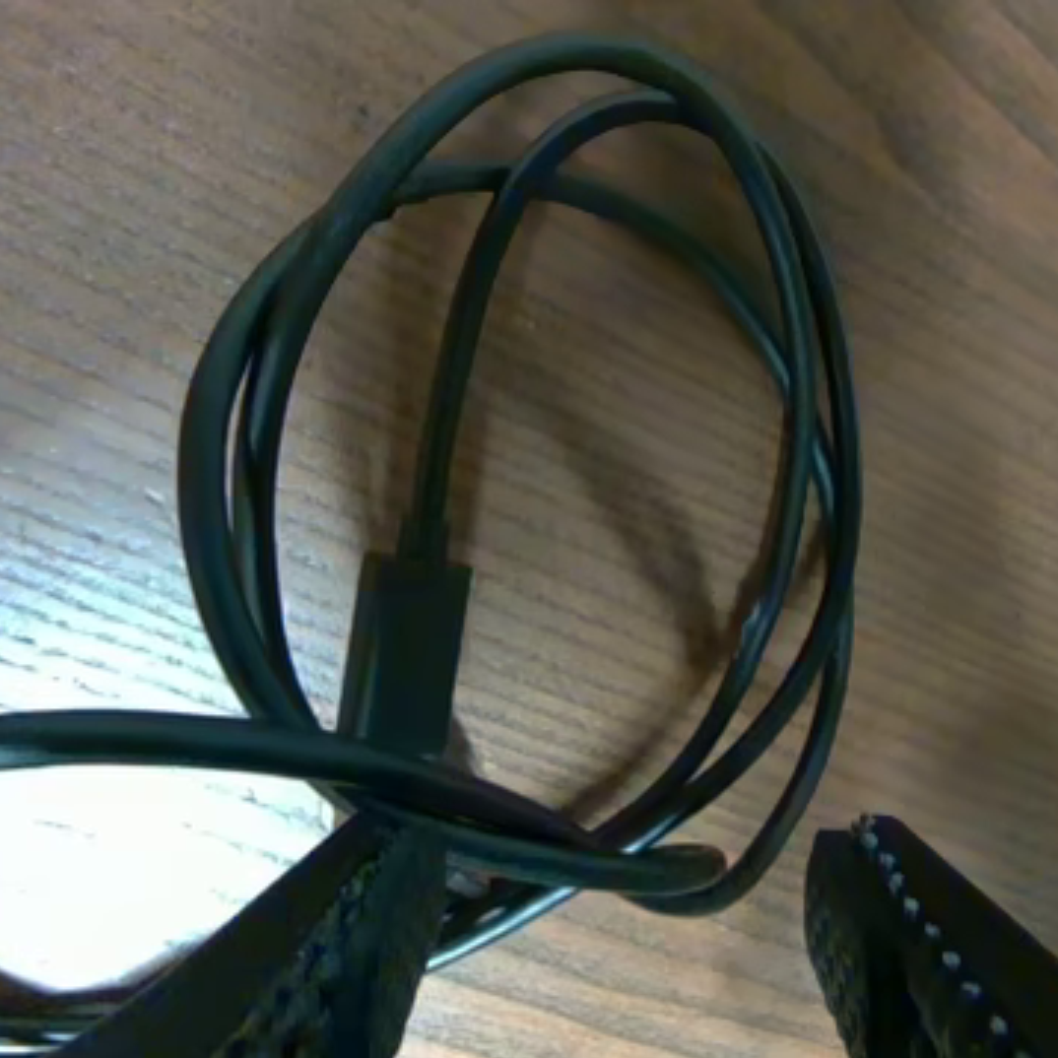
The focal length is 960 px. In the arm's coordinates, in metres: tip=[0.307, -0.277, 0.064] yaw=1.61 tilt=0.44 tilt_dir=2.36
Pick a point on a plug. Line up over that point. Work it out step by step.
Plug: pixel (412, 628)
Spot straight below the gripper: (478, 663)
Offset right in the picture ≈ -0.012 m
Offset up in the picture ≈ 0.009 m
Picture right, in the arm's axes = (cos(yaw), sin(yaw)) = (cos(1.61), sin(1.61)) = (-0.039, 0.999)
Picture up, in the arm's axes = (-sin(yaw), cos(yaw)) = (-0.999, -0.039)
Move = offset right × picture right + offset up × picture up = -0.012 × (-0.039, 0.999) + 0.009 × (-0.999, -0.039) = (-0.009, -0.012) m
New position = tip + move = (0.307, -0.277) + (-0.009, -0.012) = (0.298, -0.289) m
Distance to move = √((-0.009)² + (-0.012)²) = 0.015 m
Lined up before moving (within 0.02 m)? 0.015 < 0.02, so yes
